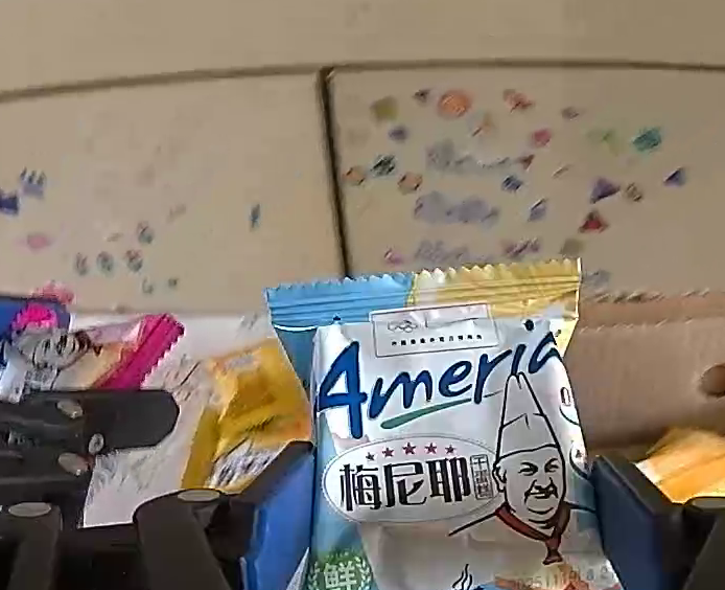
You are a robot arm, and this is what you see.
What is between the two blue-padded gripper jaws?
A snack packet labelled Ameria

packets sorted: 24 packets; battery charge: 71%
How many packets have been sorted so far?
So far, 24 packets have been sorted.

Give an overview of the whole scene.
In the foreground, a black gripper with blue pads has a shiny white, blue and yellow packet between its jaws. Other colourful packets, including pink and yellow ones, lie behind it. Farther back is a tan surface with a dark vertical seam and scattered small colourful shapes.

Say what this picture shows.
A gripper with blue pads holds a shiny snack packet with a chef drawing on it, in front of a cardboard-coloured surface covered in small colourful marks.

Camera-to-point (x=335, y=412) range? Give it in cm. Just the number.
14.2

